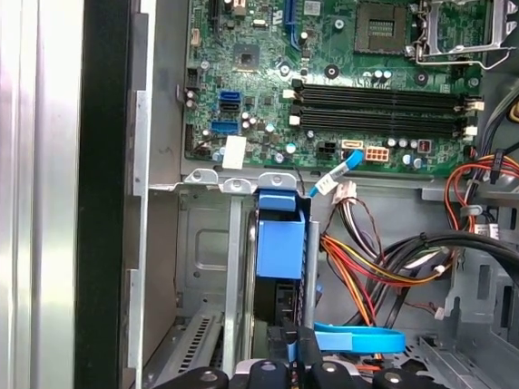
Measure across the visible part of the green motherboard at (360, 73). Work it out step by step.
Physical size ~ 24.5 cm
Edges: (187, 65), (480, 80)
Apparent size = sqrt((480 - 187)**2 + (80 - 65)**2) = 293 px
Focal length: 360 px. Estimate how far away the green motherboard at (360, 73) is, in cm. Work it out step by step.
Depth = focal length * physical size / apparent size = 360 * 24.5 / 293 = 30.1 cm
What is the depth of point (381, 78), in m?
0.295
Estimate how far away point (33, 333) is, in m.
0.329
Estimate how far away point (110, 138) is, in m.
0.146
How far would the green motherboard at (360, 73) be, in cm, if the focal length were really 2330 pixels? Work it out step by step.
Depth = focal length * physical size / apparent size = 2330 * 24.5 / 293 = 194.8 cm
